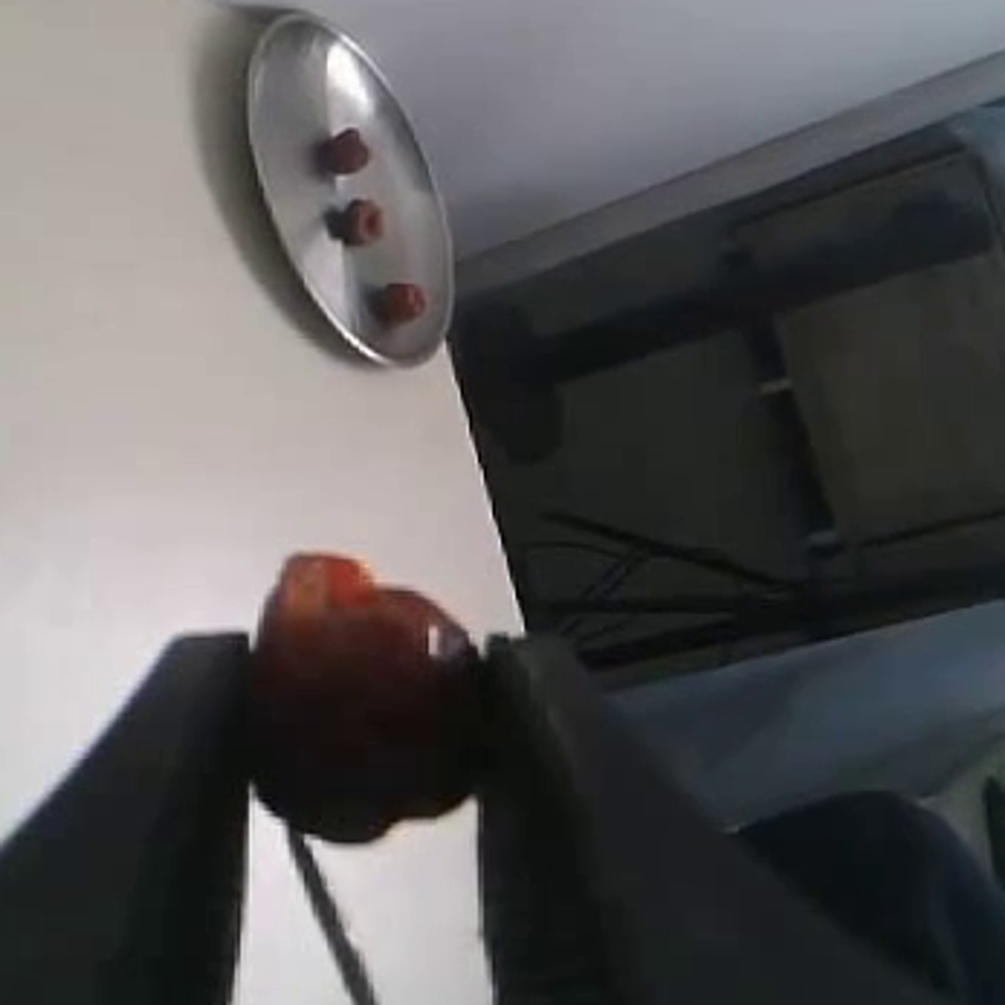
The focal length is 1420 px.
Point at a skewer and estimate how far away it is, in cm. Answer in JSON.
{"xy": [346, 960], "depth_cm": 60.3}
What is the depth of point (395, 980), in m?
0.63
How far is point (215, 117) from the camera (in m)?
0.72
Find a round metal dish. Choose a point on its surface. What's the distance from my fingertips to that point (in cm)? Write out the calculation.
Where the fingertips would meet: at (381, 736), depth ~ 12.0 cm
Round metal dish: at (296, 137), depth ~ 78.6 cm
Ahead = object depth - fingertip depth = 78.6 - 12.0 = 66.6 cm
Right of the fingertips ~ -3.8 cm
Down from the fingertips ~ -15.3 cm
Distance = sqrt(ahead**2 + right**2 + down**2) = sqrt(66.6**2 + (-3.8)**2 + (-15.3)**2) = 68.4 cm
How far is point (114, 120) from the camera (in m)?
0.65
